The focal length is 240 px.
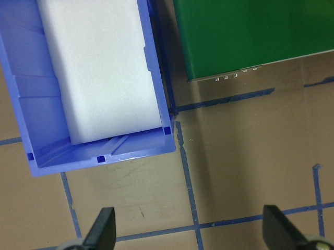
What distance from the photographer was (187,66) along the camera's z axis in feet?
1.222

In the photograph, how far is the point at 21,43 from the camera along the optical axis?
13.53 inches

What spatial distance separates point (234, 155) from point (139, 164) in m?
0.183

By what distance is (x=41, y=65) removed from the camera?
380 millimetres

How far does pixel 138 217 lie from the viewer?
48.5 centimetres

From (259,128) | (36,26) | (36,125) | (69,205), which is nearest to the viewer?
(36,125)

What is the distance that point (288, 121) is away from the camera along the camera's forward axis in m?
0.441

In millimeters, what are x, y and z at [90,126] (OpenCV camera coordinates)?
(-137, 3, 422)

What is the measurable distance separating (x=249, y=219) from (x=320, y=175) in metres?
0.158

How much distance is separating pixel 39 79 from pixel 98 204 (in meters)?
0.264

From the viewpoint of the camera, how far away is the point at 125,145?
369 mm

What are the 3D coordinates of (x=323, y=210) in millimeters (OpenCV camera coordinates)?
(298, 165, 464)

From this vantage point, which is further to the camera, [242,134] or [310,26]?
[242,134]

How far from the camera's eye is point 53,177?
48.0 centimetres

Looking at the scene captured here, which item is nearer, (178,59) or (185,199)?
(178,59)

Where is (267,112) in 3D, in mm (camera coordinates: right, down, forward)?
(180, -24, 440)

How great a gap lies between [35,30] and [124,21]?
141 mm

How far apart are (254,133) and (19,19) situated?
0.424 m

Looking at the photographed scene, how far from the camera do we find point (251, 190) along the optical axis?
1.524ft

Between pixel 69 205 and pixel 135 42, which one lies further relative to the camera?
pixel 69 205

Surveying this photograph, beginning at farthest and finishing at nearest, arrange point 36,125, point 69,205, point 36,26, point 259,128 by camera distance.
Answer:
point 69,205 > point 259,128 > point 36,26 > point 36,125

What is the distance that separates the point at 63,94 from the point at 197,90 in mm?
238

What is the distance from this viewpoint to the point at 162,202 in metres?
0.477
